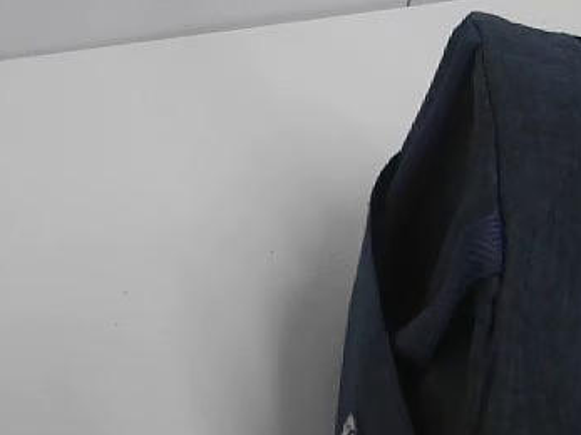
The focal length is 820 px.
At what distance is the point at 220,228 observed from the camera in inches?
18.97

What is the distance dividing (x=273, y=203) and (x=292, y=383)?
12.2cm

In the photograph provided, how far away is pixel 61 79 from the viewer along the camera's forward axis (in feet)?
1.85

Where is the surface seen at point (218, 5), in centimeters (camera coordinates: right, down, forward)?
(-5.4, -15.7, 60.9)

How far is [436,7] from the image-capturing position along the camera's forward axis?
0.68 meters

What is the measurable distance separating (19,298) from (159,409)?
0.10 m

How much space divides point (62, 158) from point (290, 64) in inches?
6.96

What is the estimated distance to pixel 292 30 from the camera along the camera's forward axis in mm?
632

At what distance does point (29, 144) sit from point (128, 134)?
57 millimetres

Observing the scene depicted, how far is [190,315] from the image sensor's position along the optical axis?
0.44 m

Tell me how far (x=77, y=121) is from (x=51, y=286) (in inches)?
5.19

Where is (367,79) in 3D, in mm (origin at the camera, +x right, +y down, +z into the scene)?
(56, -101, 595)

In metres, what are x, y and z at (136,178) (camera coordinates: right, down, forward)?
(-0.091, -0.024, 0.505)

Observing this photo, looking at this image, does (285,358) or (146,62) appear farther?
(146,62)

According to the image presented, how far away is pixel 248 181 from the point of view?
20.10 inches

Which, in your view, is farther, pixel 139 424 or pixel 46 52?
pixel 46 52

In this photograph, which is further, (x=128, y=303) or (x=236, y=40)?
(x=236, y=40)

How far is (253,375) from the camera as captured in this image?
418 millimetres

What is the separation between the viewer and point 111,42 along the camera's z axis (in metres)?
0.60

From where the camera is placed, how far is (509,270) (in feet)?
0.80

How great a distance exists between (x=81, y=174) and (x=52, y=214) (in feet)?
0.11
